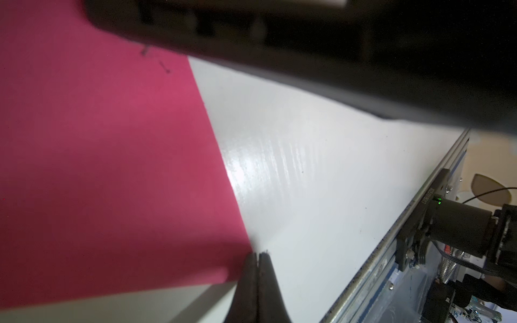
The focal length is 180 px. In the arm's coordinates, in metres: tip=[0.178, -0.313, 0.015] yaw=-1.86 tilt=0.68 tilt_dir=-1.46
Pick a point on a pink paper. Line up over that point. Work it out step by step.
Pink paper: pixel (121, 217)
Going straight down, the gripper lands at: (251, 255)
Error right in the picture ≈ -0.053 m
Error up in the picture ≈ 0.038 m
Picture right, in the arm's axes = (cos(yaw), sin(yaw)) = (cos(-1.86), sin(-1.86)) = (-0.285, -0.958)
Picture up, in the arm's axes = (-sin(yaw), cos(yaw)) = (0.958, -0.285)
Move = error right · picture right + error up · picture up = -0.053 · (-0.285, -0.958) + 0.038 · (0.958, -0.285) = (0.052, 0.040) m
Target = tip + move = (0.178, -0.313) + (0.052, 0.040) = (0.230, -0.273) m
Distance to move = √(0.052² + 0.040²) = 0.066 m
Lined up before moving (within 0.02 m)? 0.066 ≥ 0.02, so no
